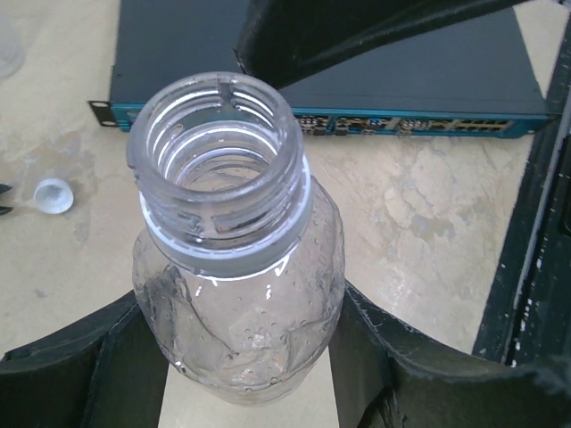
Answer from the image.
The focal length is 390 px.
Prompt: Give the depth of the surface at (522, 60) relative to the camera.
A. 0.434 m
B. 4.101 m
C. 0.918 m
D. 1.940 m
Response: A. 0.434 m

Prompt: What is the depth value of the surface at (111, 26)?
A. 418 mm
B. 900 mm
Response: A. 418 mm

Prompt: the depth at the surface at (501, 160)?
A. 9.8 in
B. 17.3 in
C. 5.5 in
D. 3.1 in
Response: B. 17.3 in

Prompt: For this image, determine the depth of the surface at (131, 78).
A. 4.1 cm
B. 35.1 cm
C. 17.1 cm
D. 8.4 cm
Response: B. 35.1 cm

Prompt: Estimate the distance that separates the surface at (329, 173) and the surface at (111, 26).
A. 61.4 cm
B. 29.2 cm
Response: B. 29.2 cm

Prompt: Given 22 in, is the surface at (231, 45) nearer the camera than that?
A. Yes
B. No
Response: A. Yes

